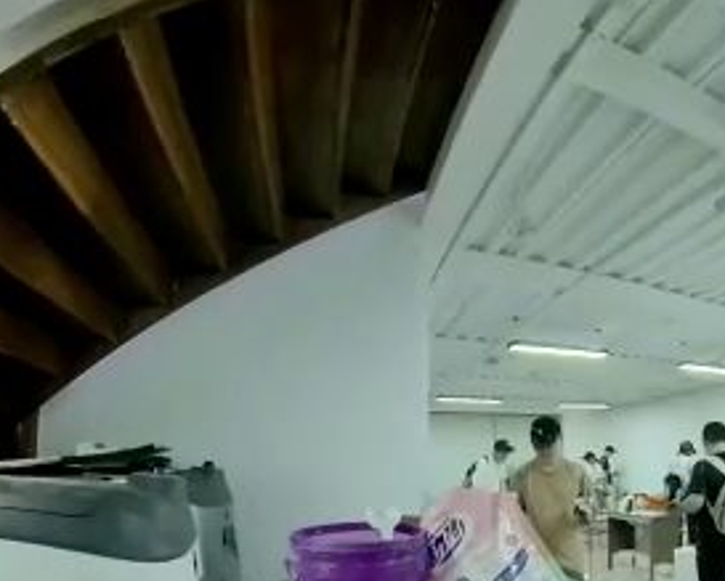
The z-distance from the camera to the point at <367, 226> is 2.04 metres.
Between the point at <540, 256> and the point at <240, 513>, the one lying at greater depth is the point at <540, 256>.
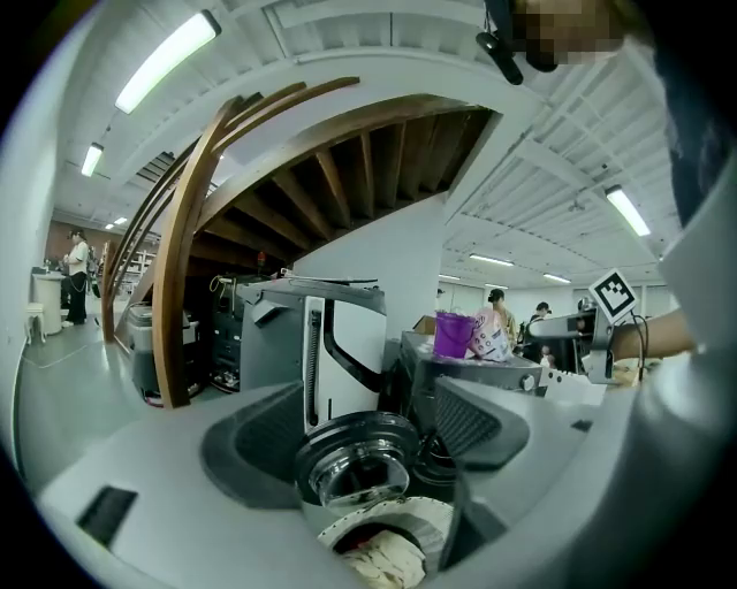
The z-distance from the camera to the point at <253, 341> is 0.63 metres.
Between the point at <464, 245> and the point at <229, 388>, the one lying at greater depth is the point at <464, 245>.
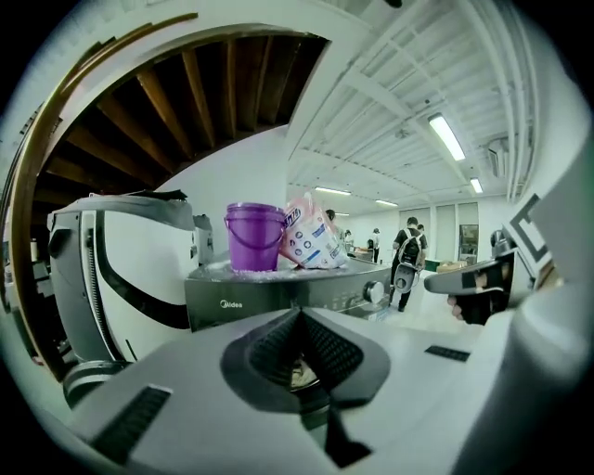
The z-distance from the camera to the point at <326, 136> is 1.94 metres.
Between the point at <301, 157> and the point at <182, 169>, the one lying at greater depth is the point at <301, 157>.
